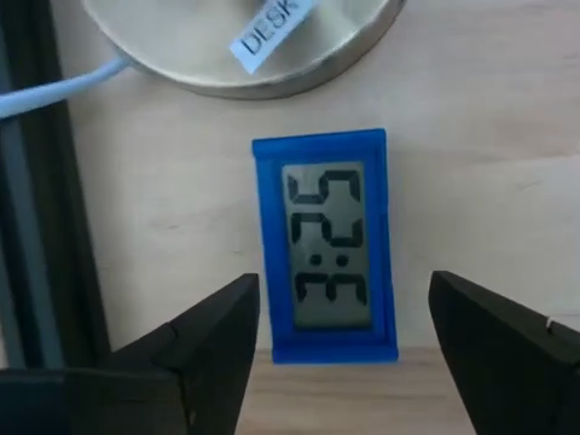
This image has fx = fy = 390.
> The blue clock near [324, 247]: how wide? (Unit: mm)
35 millimeters
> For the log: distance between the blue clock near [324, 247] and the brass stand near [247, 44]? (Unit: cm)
5.9 centimeters
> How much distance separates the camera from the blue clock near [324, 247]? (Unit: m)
0.108 meters
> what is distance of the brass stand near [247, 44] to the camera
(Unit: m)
0.105 meters
